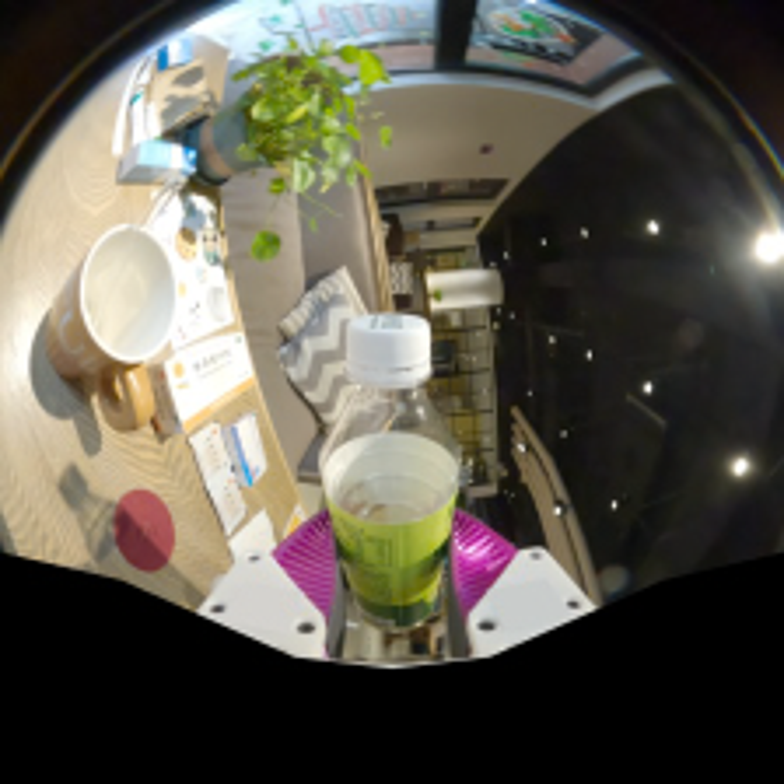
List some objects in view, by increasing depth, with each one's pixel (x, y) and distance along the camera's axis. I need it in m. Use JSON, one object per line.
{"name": "white paper card", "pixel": [208, 446], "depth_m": 0.338}
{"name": "white paper card", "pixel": [222, 488], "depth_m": 0.351}
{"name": "blue and white box", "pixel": [243, 442], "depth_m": 0.391}
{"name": "chevron pillow", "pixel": [313, 358], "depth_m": 1.089}
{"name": "gray sofa", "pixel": [344, 239], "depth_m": 1.217}
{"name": "white cylindrical lamp", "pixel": [446, 288], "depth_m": 4.925}

